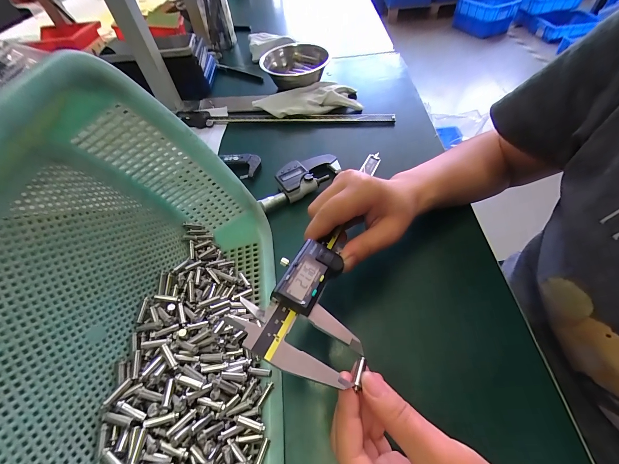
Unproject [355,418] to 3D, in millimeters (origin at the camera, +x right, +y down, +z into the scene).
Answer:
(27, 108, 159)

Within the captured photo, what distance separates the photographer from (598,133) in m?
0.186

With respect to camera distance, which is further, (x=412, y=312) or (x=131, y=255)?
(x=412, y=312)

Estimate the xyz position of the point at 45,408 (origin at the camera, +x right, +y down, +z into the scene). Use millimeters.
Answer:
(-152, 101, 158)

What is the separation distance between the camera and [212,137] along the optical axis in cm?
44.2

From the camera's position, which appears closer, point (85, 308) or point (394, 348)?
point (85, 308)

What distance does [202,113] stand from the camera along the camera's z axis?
0.465 meters

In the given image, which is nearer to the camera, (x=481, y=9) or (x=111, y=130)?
(x=111, y=130)

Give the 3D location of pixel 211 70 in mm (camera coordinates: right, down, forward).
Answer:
(-200, -330, 561)

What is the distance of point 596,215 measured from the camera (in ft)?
0.618

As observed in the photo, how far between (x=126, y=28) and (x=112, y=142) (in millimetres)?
289

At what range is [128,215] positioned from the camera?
232 mm

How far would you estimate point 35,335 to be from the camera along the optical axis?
16.4cm

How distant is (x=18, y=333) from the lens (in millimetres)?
157

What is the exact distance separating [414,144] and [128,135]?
41.5 cm

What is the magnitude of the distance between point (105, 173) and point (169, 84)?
0.325 m

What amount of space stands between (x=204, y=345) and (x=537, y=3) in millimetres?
2685

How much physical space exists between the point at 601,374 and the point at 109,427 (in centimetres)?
33.9

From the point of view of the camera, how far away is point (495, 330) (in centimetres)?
32.2

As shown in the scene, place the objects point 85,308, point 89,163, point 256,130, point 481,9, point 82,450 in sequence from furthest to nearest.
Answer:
1. point 481,9
2. point 256,130
3. point 89,163
4. point 85,308
5. point 82,450

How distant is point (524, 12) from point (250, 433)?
8.908ft

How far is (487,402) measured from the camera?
30.4cm

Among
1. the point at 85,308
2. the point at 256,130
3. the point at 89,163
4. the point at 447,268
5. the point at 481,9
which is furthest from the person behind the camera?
the point at 481,9
